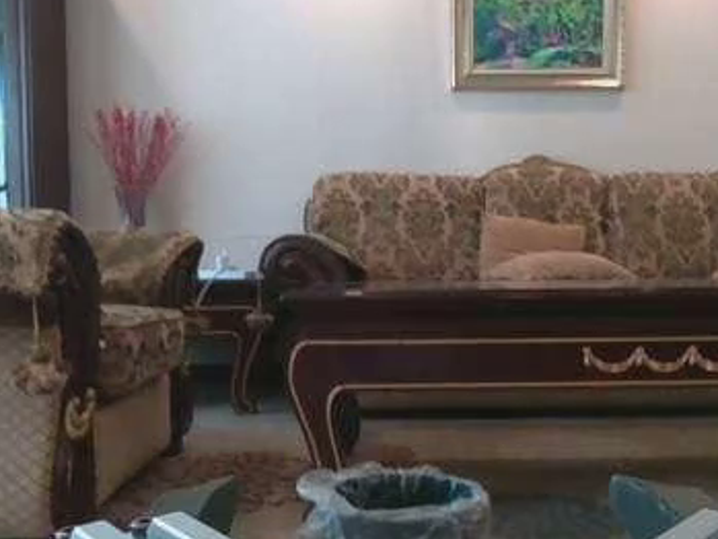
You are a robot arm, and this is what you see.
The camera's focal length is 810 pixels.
### I'd like to know how much farther pixel x=476, y=443 is than the bin at x=393, y=515 from where the camera is. No need to be exact. Spell it out.
one hundred fifty-five centimetres

### Determine the distance from pixel x=122, y=465 to the bin at x=393, y=515. No need to be exact. Spell it out.
one hundred thirteen centimetres

### i need the depth for pixel x=509, y=229
No need to be exact. Spell it out.
three hundred fifty centimetres

### what is distance of pixel x=212, y=289 to the camera
No need to be exact. Spell it out.
three hundred six centimetres

### I'd like the distance from the camera to pixel x=116, y=155. No need to be exact. Spell it out.
three hundred seventy-five centimetres

